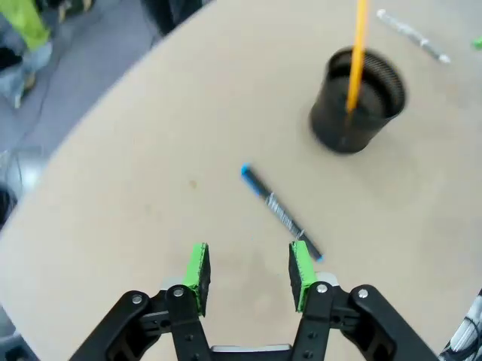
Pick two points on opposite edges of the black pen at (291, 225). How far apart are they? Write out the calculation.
True span ~ 13.6 cm
Edges: (241, 166), (321, 260)
Apparent span = sqrt((321 - 241)**2 + (260 - 166)**2) = 123 px
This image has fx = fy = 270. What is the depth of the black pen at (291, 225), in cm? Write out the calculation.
Distance from the camera = focal length * true span / apparent span = 270 * 13.6 / 123 = 29.9 cm
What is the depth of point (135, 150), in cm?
32.1
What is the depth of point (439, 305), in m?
0.26
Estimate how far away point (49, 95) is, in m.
1.45
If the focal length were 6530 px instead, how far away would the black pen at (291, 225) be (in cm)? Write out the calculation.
Distance from the camera = focal length * true span / apparent span = 6530 * 13.6 / 123 = 722.0 cm
